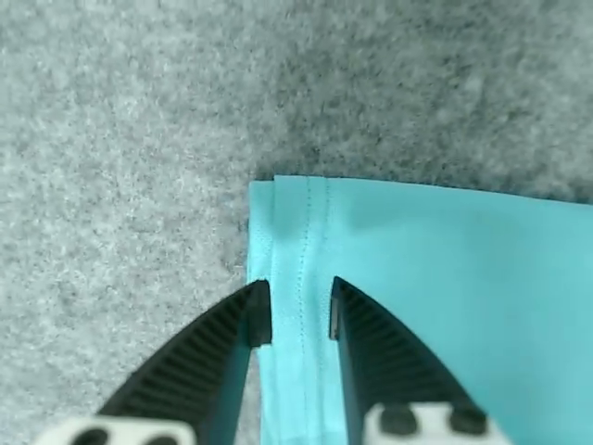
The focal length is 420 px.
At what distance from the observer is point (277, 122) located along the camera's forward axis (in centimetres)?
14.6

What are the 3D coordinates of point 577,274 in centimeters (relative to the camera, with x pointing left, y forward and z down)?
(-10.2, 15.1, 1.8)

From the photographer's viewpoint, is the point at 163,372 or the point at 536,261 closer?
the point at 163,372

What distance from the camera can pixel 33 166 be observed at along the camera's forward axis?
0.15 m

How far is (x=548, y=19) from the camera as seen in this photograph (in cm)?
13.5

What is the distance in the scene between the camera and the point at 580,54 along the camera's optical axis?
0.454ft

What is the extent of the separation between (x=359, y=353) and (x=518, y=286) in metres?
0.09

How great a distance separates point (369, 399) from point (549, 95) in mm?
122

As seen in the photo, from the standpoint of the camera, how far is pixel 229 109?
0.14 meters

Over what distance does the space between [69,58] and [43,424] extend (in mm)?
159

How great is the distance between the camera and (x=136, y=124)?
0.15 m

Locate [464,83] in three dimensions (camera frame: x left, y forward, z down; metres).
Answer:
(-0.057, 0.142, -0.047)

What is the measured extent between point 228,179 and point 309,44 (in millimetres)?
53

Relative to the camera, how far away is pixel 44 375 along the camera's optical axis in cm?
18.1

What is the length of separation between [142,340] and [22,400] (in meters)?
0.07

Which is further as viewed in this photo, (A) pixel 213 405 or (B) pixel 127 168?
(B) pixel 127 168

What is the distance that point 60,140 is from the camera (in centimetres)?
14.8

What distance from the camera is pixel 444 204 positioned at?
149mm

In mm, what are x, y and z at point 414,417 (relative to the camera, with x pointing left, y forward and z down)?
(-21, 74, 34)

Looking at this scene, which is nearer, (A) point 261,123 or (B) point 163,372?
(B) point 163,372

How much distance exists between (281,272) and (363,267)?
0.099 feet
